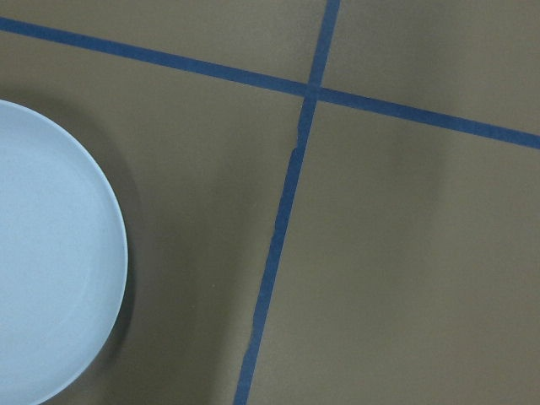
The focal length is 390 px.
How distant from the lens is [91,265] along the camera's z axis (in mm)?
296

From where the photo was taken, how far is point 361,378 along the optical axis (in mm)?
300

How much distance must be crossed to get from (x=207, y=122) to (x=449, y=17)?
201 mm

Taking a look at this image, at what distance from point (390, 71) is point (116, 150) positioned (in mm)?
219

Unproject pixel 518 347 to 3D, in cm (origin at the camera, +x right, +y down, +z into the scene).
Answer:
(19.0, 11.2, 29.8)

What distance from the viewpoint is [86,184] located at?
29.2cm

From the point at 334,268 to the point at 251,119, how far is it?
0.131m

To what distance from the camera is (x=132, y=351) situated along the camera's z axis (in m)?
0.303

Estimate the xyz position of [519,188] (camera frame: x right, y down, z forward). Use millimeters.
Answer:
(189, -10, 297)

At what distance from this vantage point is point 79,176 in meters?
0.292

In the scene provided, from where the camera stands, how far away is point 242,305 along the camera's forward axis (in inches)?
11.83

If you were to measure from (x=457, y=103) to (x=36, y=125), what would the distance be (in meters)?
0.311

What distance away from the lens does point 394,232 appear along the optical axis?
0.298m

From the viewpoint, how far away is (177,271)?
30.1cm

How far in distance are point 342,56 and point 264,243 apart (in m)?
0.154

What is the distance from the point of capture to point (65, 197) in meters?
0.297

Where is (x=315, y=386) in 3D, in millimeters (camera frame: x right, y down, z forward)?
(34, 142, 300)

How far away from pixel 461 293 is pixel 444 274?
0.020 m
